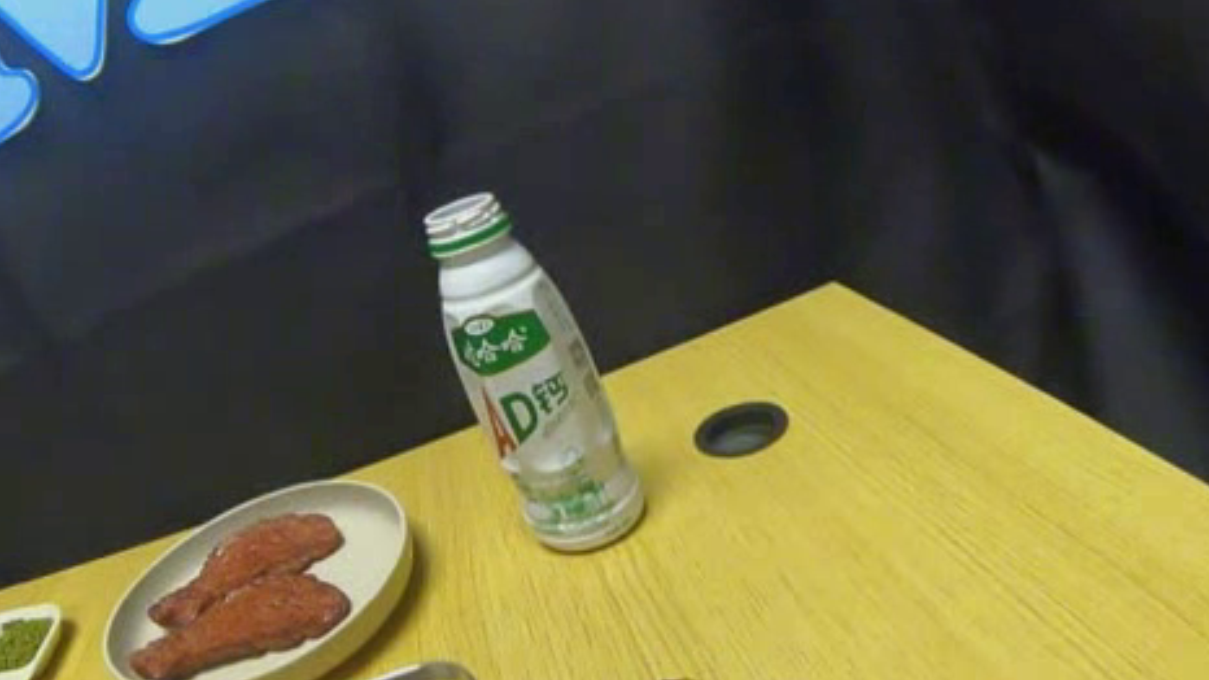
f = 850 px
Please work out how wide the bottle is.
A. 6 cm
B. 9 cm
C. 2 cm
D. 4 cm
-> A.
